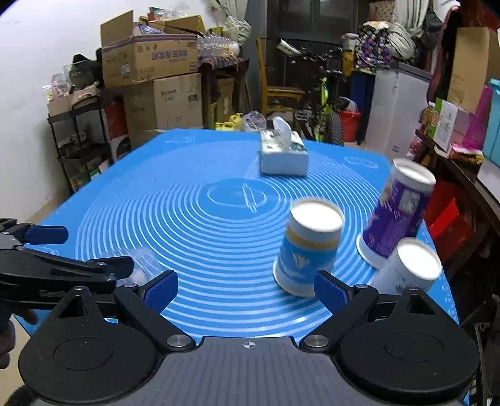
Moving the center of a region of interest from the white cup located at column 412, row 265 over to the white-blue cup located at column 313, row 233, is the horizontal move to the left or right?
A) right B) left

B) left

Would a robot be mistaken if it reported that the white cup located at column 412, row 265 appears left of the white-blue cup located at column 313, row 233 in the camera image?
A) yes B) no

A) yes

